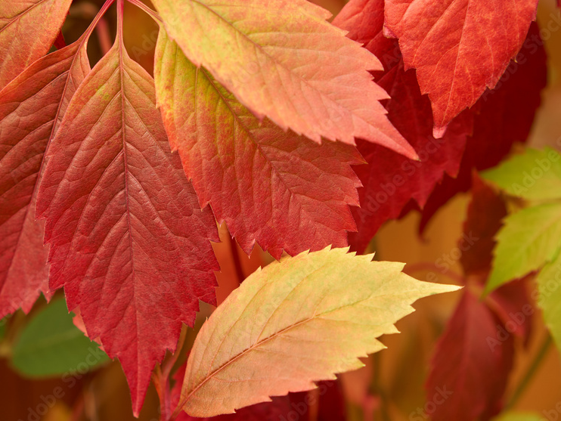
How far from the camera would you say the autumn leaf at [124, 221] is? Approximately 20.8 cm.
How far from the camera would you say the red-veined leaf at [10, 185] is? Approximately 21.8 cm.
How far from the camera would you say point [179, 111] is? Approximately 20.1 cm.
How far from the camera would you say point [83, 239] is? Approximately 20.7 cm.
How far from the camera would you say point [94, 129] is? Approximately 20.5 cm.
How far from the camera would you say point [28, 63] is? Approximately 21.6 cm.
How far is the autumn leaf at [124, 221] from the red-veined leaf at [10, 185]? Approximately 3.7 cm.
